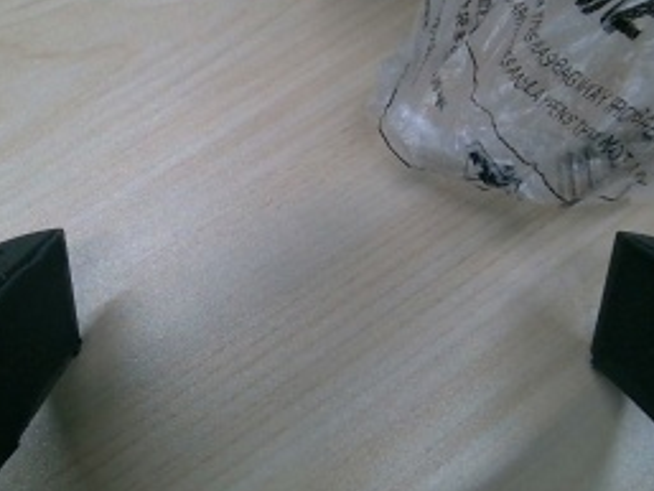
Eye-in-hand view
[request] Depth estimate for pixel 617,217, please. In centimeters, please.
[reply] 12
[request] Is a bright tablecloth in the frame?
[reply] no
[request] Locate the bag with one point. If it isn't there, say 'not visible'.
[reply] 609,62
